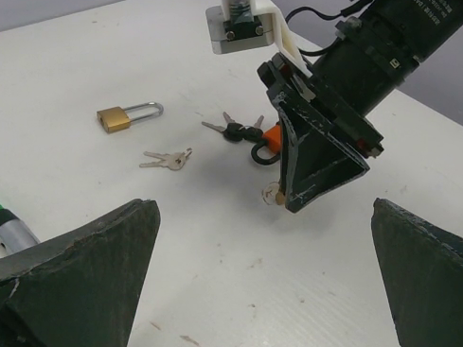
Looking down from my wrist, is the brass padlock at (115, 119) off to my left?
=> Yes.
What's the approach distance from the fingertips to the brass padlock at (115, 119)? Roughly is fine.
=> About 21 cm.
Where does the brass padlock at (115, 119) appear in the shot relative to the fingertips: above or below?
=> Above.
